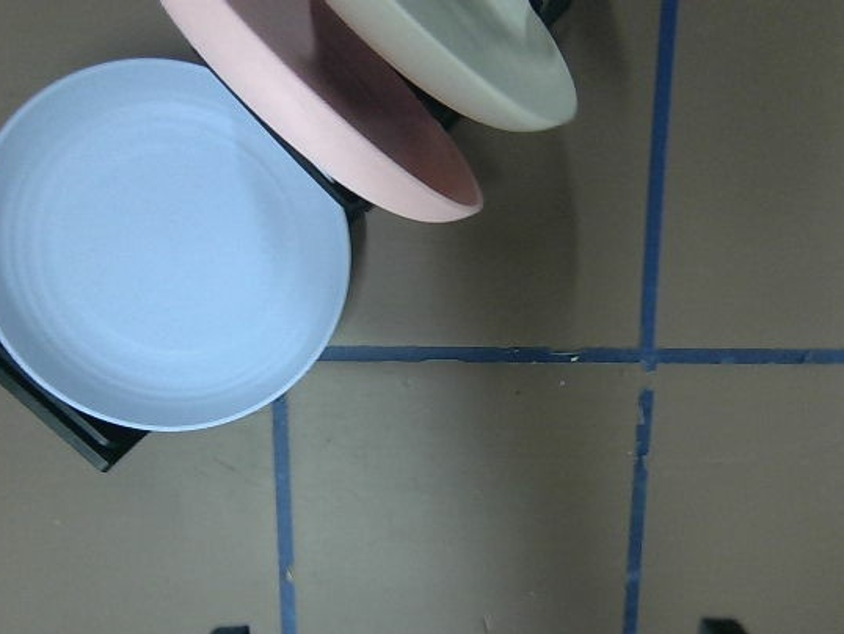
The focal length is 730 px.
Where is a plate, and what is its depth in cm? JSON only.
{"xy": [159, 258], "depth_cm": 43.3}
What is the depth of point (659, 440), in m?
0.487
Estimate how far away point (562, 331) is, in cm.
46.9
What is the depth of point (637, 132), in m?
0.443
